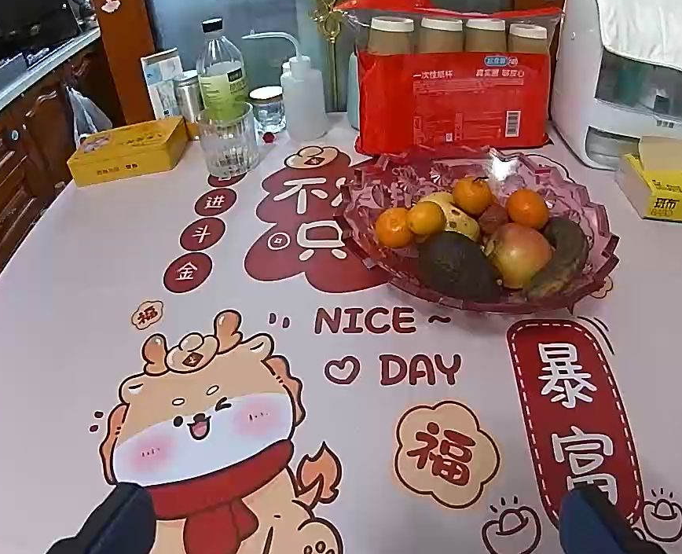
Could you estimate how far the spot at <60, 100> is from the camera? Measure in inches. Answer in JSON. -> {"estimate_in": 65}
What's the depth of the spot at <97, 533> in this frame? Measure in inches. Answer in JSON. -> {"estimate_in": 3}
What distance separates the spot at <439, 79> from the spot at <237, 515>? Measure in inches. Answer in JSON. -> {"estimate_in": 22}
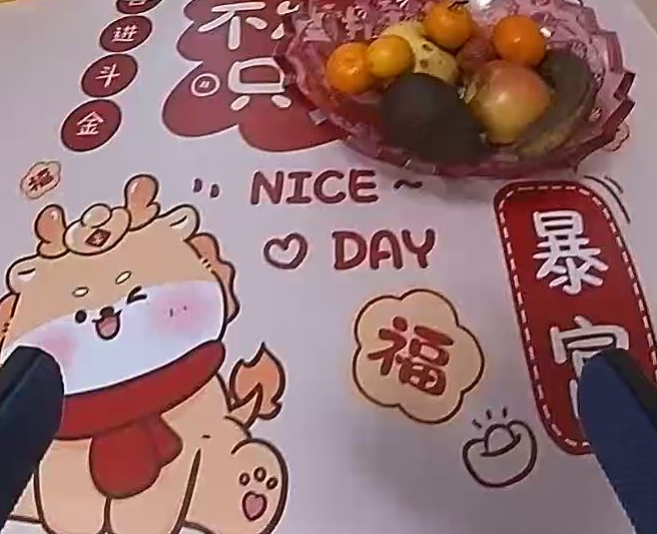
Could you estimate how far the spot at <159, 309> is from the camera? Measure in inches. Answer in JSON. -> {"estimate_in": 15}
What's the depth of the spot at <206, 395> in this frame? Measure in inches. Answer in JSON. -> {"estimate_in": 14}
What distance separates the spot at <206, 395> from the spot at <549, 398>? Measure in inches. Answer in JSON. -> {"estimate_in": 8}
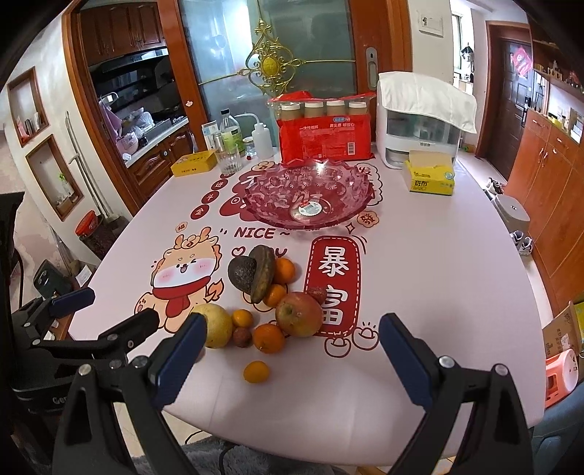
Could you estimate how far the spot at <359, 72> is from the camera? Measure in inches. Answer in JSON. -> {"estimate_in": 21}
What's the depth of the spot at <371, 152> in this frame? Measure in inches. Answer in JSON. -> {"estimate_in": 26}
What distance separates the spot at <359, 72> from the spot at <310, 168>? Measure in inches. Answer in JSON. -> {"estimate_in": 16}
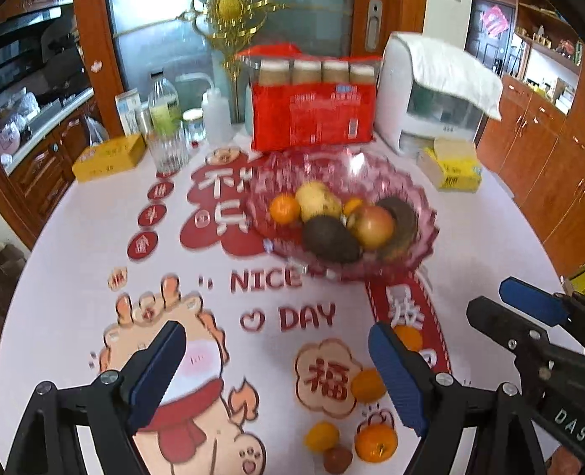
Could you estimate how far the spot at <366, 305> is from the camera? Measure in inches. Answer in JSON. -> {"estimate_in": 12}
What's the depth of the spot at <120, 143> in this frame? Measure in inches. Answer in JSON. -> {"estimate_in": 20}
What distance separates the spot at <141, 199> from the spot at <120, 143>? Measure in inches. Answer in JSON. -> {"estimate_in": 9}
